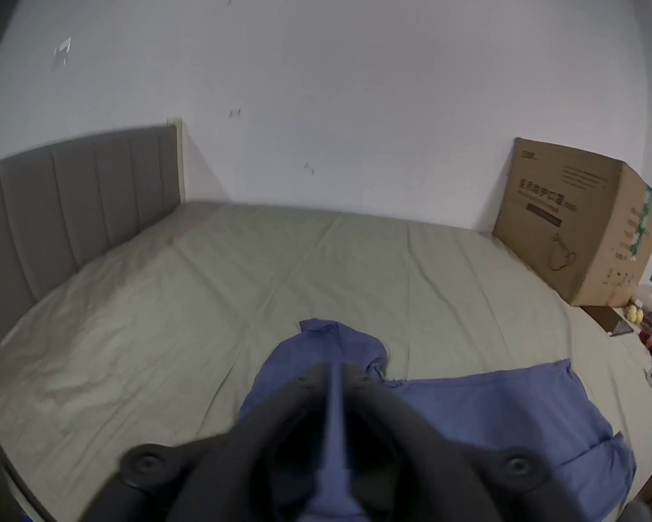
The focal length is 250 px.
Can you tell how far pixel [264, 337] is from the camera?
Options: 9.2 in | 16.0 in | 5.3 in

16.0 in

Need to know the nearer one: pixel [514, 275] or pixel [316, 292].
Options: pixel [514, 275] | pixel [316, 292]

pixel [316, 292]

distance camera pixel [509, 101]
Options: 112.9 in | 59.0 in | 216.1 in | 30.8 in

30.8 in

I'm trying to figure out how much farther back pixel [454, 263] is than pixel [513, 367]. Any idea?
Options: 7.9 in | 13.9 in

13.9 in

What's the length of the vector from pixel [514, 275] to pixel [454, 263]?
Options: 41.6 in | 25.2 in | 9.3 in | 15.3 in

9.3 in

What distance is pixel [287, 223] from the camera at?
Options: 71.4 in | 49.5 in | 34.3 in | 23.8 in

34.3 in

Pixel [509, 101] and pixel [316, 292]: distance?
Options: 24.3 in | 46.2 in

46.2 in

